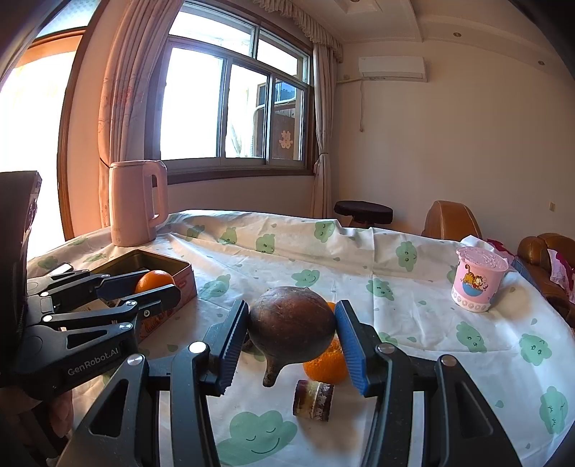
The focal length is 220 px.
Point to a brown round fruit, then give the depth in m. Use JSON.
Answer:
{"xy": [291, 324], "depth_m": 0.100}

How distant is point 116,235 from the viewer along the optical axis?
1.434ft

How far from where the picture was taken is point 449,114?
1.547 metres

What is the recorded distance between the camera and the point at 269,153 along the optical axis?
1879mm

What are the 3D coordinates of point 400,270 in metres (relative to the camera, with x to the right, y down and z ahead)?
(0.204, 0.043, 0.372)

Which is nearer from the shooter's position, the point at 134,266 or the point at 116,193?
the point at 134,266

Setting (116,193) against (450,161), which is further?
(450,161)

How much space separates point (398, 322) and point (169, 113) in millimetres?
1558

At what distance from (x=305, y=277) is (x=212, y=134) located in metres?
1.494

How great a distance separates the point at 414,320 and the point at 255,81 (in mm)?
2100

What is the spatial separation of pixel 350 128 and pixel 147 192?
246.5cm

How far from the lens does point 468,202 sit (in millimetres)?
1720

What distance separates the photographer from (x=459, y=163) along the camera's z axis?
166.9 centimetres

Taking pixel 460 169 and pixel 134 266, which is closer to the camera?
pixel 134 266

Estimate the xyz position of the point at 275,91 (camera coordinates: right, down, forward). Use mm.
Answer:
(-136, -1470, 1698)

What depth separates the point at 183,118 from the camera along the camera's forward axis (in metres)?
1.172

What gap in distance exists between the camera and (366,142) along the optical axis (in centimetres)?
222.2

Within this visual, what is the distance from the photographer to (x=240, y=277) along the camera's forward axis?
0.341 meters
